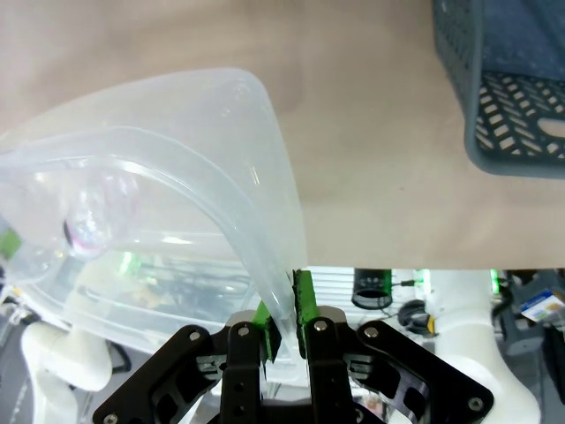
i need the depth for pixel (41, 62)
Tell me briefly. From the viewpoint of this photo, pixel (41, 62) is 27.3 cm away.
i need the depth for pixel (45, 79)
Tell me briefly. From the viewpoint of this photo, pixel (45, 79) is 29.1 cm away.
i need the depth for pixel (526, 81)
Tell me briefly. From the viewpoint of this photo, pixel (526, 81) is 18.8 cm away.
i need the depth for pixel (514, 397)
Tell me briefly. From the viewpoint of this photo, pixel (514, 397) is 32.7 cm away.
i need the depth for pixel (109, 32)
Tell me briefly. From the viewpoint of this photo, pixel (109, 32) is 24.4 cm away.
